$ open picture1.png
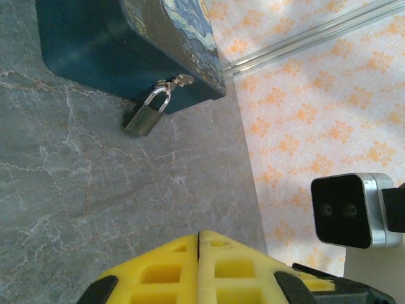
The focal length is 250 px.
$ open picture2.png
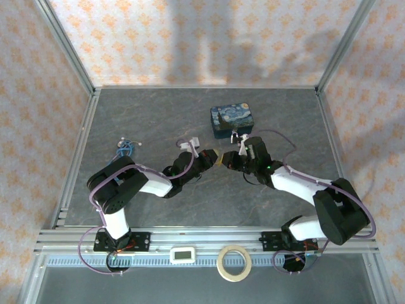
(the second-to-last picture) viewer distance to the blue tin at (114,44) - 15.4 cm
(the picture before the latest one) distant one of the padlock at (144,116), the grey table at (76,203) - the padlock
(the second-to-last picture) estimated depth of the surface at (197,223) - 30.3 cm
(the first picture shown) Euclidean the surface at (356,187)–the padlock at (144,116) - 16.9 cm
